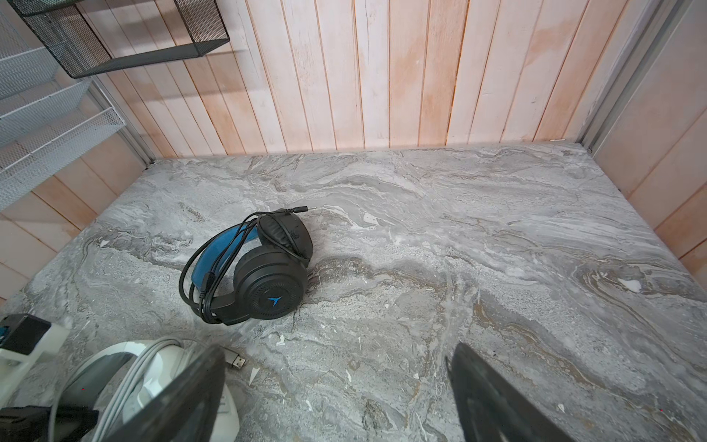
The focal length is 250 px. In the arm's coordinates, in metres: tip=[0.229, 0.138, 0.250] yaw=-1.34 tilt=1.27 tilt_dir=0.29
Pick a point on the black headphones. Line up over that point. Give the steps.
Black headphones: at (266, 295)
Going straight down, the gripper lands at: (376, 438)
Error right in the image: about -0.120 m
Error up in the image: about 0.128 m
Image right, in the arm's axes = (cos(yaw), sin(yaw)) = (cos(-1.34), sin(-1.34)) = (0.229, -0.973)
Image up, in the arm's axes = (-sin(yaw), cos(yaw)) = (0.973, 0.229)
Move = error right * image right + error up * image up = -0.120 * (0.229, -0.973) + 0.128 * (0.973, 0.229) = (0.097, 0.146) m
Target = tip + move = (0.229, 0.138) + (0.097, 0.146) = (0.326, 0.284) m
Length of the move = sqrt(0.097^2 + 0.146^2) = 0.175 m
Lined up before the move (within 0.02 m)? 0.175 >= 0.02, so no
